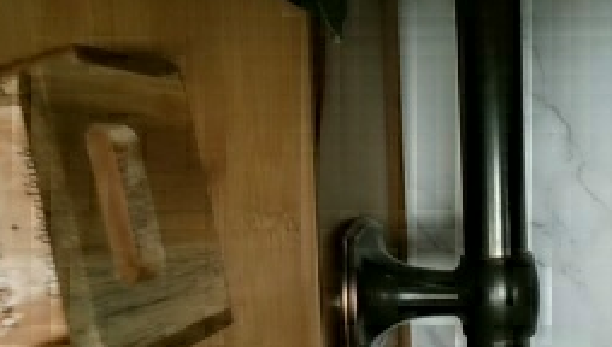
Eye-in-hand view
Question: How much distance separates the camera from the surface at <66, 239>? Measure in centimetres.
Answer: Estimated at 16.9 centimetres.

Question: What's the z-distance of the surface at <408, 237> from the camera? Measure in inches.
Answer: Roughly 13.0 inches from the viewpoint.

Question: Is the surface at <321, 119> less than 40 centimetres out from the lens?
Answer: yep

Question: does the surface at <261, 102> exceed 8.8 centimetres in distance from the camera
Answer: yep

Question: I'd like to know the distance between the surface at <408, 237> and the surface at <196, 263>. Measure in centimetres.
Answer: My estimate is 14.3 centimetres.

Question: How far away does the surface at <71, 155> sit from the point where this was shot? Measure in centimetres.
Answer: It's roughly 17.3 centimetres from the lens.

